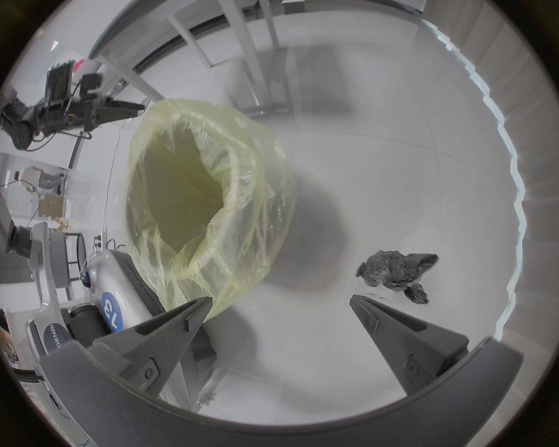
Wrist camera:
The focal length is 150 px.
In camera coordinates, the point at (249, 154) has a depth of 14 centimetres.
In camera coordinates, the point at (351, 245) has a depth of 34 centimetres.
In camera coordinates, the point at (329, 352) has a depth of 33 centimetres.
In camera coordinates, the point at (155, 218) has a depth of 21 centimetres.
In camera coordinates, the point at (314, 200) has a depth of 36 centimetres.
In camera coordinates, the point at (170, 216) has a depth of 23 centimetres.
